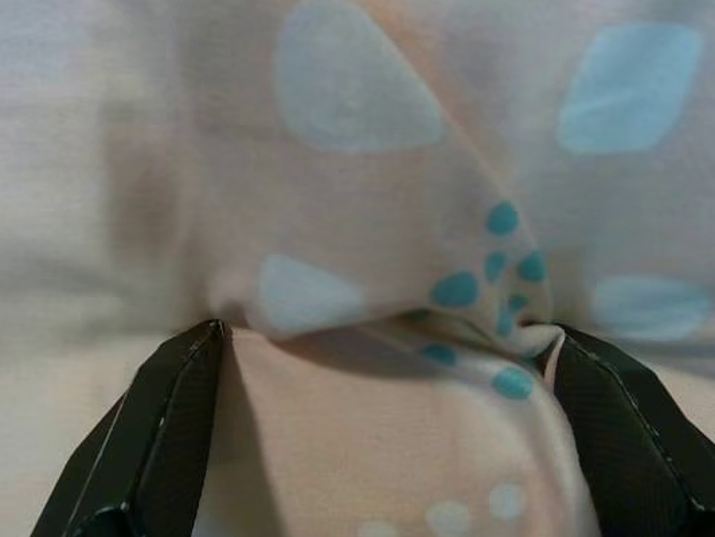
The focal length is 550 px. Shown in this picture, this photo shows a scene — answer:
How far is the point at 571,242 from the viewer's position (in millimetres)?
91

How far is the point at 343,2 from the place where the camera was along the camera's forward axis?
0.217ft

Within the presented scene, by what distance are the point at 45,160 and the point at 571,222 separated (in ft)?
0.280

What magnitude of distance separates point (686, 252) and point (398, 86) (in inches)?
2.26

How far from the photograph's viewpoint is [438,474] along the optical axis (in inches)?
3.77

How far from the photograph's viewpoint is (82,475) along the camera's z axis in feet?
0.229

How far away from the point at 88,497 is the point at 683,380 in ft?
0.332

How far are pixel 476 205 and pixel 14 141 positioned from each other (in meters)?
0.073

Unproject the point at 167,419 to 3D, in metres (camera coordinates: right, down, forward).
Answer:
(-0.027, 0.021, 0.076)

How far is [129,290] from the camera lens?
0.098 meters

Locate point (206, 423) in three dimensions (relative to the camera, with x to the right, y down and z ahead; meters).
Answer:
(-0.026, 0.026, 0.092)

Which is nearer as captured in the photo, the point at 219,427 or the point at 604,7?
the point at 604,7

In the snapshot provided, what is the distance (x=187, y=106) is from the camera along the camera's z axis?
7.6 cm

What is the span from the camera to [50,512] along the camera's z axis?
0.068 metres

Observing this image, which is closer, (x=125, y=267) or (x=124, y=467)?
(x=124, y=467)

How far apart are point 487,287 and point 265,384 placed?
0.044m

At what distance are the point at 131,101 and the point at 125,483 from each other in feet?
0.178

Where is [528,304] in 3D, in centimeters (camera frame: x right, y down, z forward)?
(3.0, 0.6, 9.7)

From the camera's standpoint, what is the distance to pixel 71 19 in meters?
0.081

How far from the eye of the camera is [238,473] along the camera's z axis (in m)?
0.098
